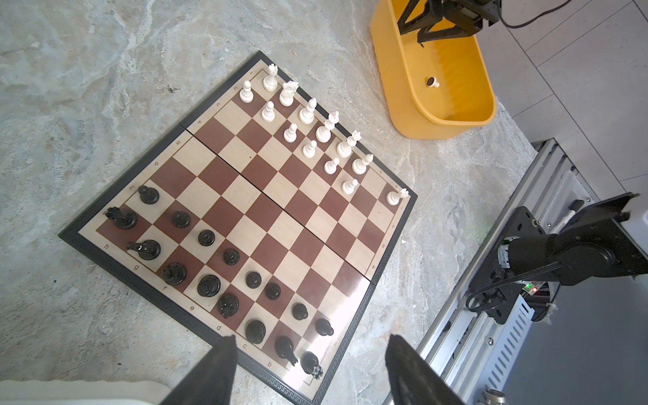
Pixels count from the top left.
**Question:** The spot at pixel column 447, row 233 and the spot at pixel column 352, row 355: which one is nearer to the camera?
**Answer:** The spot at pixel column 352, row 355.

**Question:** What's the depth of the spot at pixel column 103, row 146 in this frame?
**Answer:** 0.237 meters.

**Question:** Calculate the distance from the spot at pixel column 366, row 82 to the spot at pixel column 103, row 146.
**Answer:** 0.361 meters.

**Question:** The spot at pixel column 53, row 360 is how far from the spot at pixel column 584, row 382?
**Answer:** 0.714 meters.

**Question:** What distance is the spot at pixel column 366, row 82 from the camera at?
**Answer:** 0.392 meters.

